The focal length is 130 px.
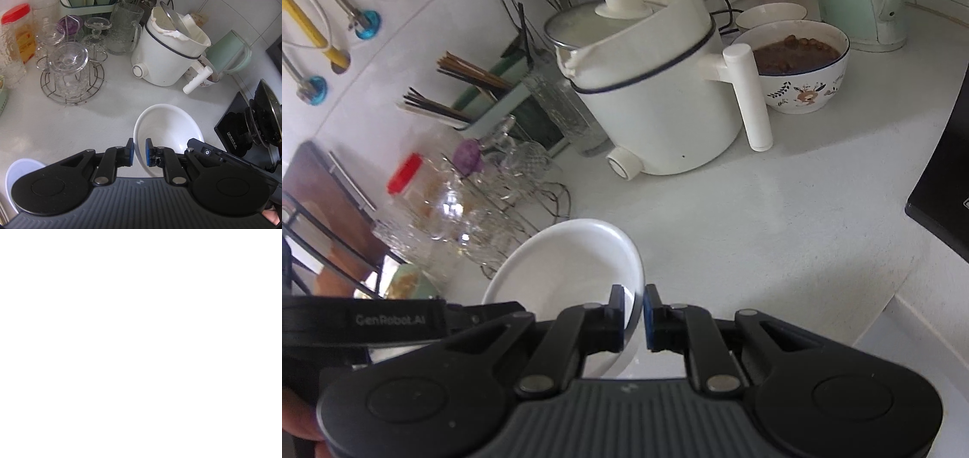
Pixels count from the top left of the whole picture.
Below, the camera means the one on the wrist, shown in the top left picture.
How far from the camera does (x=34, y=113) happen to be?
222mm

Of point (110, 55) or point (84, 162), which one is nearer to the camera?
point (84, 162)

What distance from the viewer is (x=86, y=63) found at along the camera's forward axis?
0.169 meters

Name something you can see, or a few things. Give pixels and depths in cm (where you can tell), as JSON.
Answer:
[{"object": "white bowl", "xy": [167, 127], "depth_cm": 20.7}, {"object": "black stove", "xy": [246, 127], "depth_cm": 43.7}, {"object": "red-lidded jar", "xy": [26, 41]}, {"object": "glass jug", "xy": [123, 29]}, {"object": "green kettle", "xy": [232, 51], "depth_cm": 43.4}, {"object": "white electric pot", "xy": [167, 59], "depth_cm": 28.9}]

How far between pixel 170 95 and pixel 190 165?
0.322 meters

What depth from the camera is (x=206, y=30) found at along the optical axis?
2.350 ft

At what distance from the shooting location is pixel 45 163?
19.1 cm

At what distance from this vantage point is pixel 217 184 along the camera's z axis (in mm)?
51

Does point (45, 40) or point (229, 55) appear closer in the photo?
point (45, 40)

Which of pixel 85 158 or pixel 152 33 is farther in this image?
pixel 152 33

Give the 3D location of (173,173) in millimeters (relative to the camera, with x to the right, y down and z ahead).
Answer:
(18, 35, 67)

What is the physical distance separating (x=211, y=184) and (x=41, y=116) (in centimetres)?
30.5

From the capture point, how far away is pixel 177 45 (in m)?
0.249

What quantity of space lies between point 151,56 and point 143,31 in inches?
2.80

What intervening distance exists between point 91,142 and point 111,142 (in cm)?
4.2

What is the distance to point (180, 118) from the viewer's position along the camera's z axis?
0.200m

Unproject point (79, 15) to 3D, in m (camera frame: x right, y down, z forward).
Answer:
(-0.160, -0.248, 0.247)

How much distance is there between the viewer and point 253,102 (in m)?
0.445
